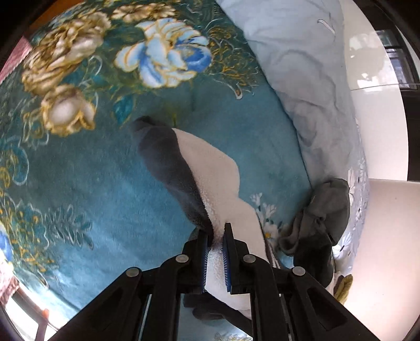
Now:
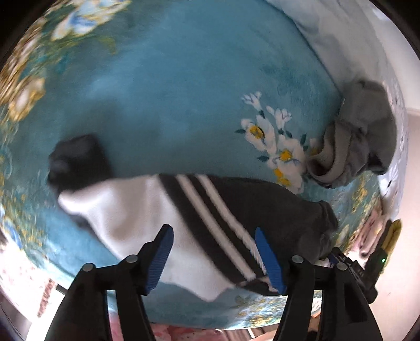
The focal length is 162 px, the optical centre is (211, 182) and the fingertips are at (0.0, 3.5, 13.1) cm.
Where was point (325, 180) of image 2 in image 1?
[290, 252]
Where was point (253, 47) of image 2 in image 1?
[266, 157]
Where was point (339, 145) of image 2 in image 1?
[303, 228]
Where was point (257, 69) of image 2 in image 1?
[265, 175]
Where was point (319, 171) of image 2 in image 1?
[287, 247]
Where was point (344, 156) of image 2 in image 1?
[305, 235]
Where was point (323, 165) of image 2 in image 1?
[290, 242]
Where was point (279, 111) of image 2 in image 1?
[269, 206]
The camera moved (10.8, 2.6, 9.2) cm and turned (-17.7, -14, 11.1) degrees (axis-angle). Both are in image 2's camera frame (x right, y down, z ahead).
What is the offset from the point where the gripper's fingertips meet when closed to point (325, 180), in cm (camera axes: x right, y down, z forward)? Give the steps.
In image 1: (290, 252)
Lens distortion: large, but it mostly cancels out here
With the camera's turn undone = (290, 252) rotated by (17.7, 14, -11.1) degrees = (347, 183)
Parallax in x = 347 - 325 = 22 px
Pixels from centre = 347 - 211 = 136 px
Depth = (focal length * move right - pixels from centre * move ahead) / parallax = (162 * 10.8 - 136 * 9.2) / 22 = (1749.6 - 1251.2) / 22 = 498.4 / 22 = 22.7 cm
Right of the camera ~ 19.4 cm
Down from the camera ~ -0.4 cm
From the fingertips = (right, down, depth) - fingertips = (19.4, -0.4, 22.7) - (0.0, 3.5, 13.1) = (19.4, -3.9, 9.6) cm
If I closed now, would that point be between the fingertips? no
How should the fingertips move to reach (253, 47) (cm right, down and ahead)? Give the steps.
In image 1: (266, 157)
Lens distortion: too large to triangulate
Estimated depth ~ 17.1 cm
Right of the camera ~ 6.3 cm
Down from the camera ~ -20.1 cm
From the fingertips = (right, down, depth) - fingertips = (6.3, -20.1, 17.1) - (0.0, 3.5, 13.1) = (6.3, -23.6, 4.0) cm
If I closed now, would that point be between the fingertips? no
